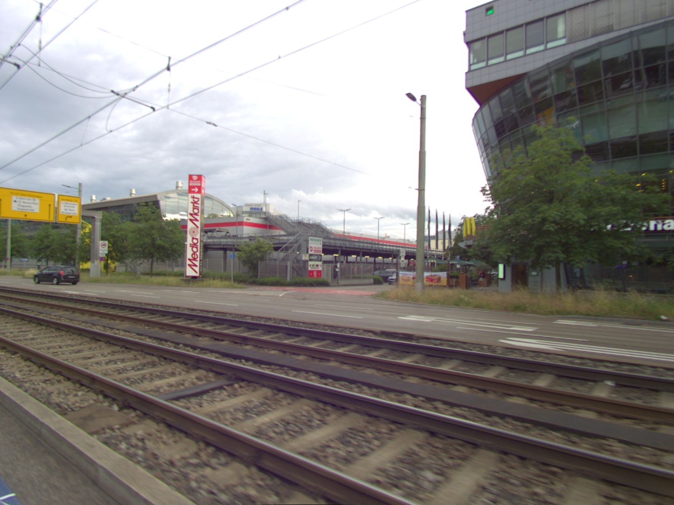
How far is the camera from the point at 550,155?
21.1 m

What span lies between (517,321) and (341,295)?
592 inches

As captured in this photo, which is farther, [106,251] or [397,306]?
[106,251]

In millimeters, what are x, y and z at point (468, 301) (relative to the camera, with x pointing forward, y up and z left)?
(19409, -2144, -5881)

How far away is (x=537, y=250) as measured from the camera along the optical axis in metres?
19.6

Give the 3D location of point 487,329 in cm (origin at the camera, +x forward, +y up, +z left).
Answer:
(1110, -193, -382)

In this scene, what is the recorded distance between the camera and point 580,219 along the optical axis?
1648 centimetres

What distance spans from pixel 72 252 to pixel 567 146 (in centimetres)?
4922

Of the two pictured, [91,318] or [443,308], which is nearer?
[91,318]

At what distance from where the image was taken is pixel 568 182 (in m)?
17.7

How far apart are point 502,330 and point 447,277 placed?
23450 mm

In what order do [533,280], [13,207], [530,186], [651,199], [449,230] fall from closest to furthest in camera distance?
[651,199]
[530,186]
[533,280]
[13,207]
[449,230]

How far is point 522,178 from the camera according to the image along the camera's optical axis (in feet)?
62.9

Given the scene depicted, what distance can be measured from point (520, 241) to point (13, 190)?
42251mm

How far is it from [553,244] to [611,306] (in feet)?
15.9

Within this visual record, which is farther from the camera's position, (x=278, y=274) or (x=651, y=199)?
(x=278, y=274)

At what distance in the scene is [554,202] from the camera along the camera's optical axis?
59.3 ft

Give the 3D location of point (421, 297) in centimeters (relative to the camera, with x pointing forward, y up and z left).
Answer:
(2167, -223, -422)

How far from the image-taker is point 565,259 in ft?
58.9

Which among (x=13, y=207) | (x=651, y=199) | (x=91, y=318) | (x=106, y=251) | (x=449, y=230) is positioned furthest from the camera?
(x=449, y=230)

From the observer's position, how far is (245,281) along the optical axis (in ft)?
136

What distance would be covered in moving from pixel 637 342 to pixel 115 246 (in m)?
51.3

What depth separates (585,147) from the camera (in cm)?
1972
